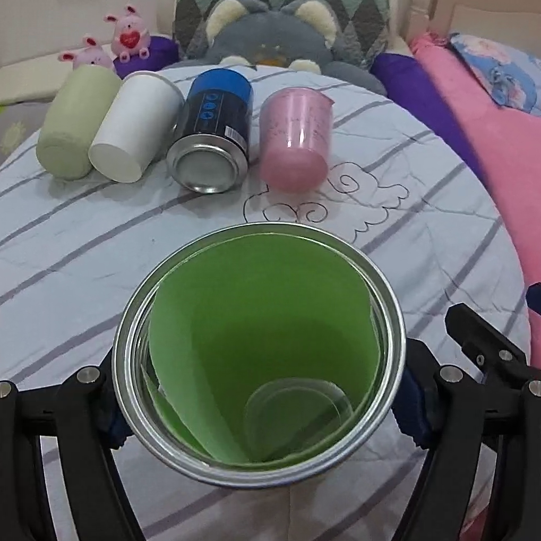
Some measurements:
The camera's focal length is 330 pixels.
Switching sharp focus from the blue can at x=208, y=153 to the grey plush cat at x=299, y=35, should the focus distance move nearer or farther?
A: farther
B: nearer

A

Reading this photo left to right like a line of text, which comes first, the grey plush cat at x=299, y=35 or the blue can at x=208, y=153?
A: the grey plush cat
B: the blue can

B

Which thirds line would the white cup at x=143, y=112 have to cross the centre of the frame to reach: right or left?
A: left
B: right

B

If someone blew on the white cup at x=143, y=112 from the side facing away from the middle of the photo, which way would it drift in the image, right or left?
A: left
B: right

B

If you pan a magnifier upward starting at the photo's bottom edge, which of the grey plush cat at x=299, y=35 or the pink cup at x=296, y=119 does it pass over first?
A: the grey plush cat
B: the pink cup

B

